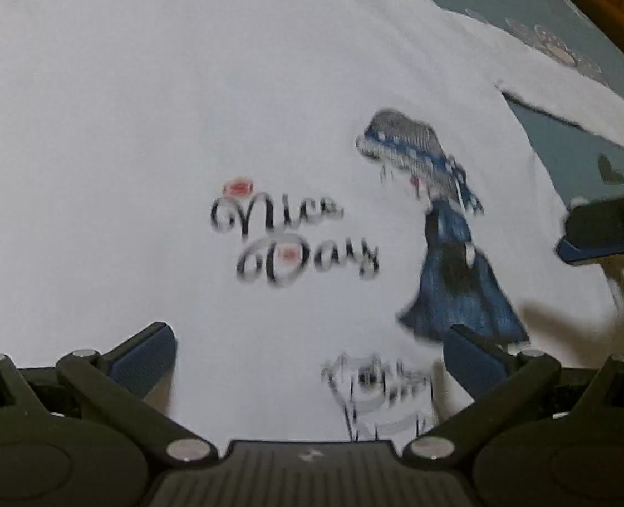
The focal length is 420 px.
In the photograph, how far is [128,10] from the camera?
26.1cm

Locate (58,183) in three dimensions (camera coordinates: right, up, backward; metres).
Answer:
(-0.124, 0.032, -0.173)

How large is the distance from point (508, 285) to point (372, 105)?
5.57 inches

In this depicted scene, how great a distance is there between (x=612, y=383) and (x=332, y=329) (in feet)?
0.380

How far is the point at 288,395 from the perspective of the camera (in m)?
0.155

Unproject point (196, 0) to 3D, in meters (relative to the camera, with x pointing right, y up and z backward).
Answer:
(-0.096, 0.207, -0.287)

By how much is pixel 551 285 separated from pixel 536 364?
15.3 centimetres

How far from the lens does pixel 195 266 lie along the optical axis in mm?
172

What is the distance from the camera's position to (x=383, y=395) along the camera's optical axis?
164 millimetres

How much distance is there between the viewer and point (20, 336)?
0.136 m

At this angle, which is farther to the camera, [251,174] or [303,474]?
[251,174]

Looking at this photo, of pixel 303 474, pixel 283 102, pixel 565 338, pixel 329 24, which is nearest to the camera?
pixel 303 474

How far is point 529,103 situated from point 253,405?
0.330 meters

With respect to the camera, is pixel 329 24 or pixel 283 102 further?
pixel 329 24

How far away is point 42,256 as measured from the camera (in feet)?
0.507

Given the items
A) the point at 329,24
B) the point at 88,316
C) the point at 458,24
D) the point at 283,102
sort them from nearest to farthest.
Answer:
the point at 88,316 < the point at 283,102 < the point at 329,24 < the point at 458,24

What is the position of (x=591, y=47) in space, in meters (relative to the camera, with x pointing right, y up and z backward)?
(0.479, 0.343, -0.521)

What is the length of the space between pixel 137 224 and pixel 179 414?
0.085m

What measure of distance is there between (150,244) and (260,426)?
89 mm

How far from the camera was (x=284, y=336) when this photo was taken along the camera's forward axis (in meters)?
0.166

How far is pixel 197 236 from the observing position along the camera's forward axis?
0.179 metres

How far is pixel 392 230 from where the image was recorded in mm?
207

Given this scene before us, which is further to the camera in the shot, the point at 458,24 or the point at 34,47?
the point at 458,24
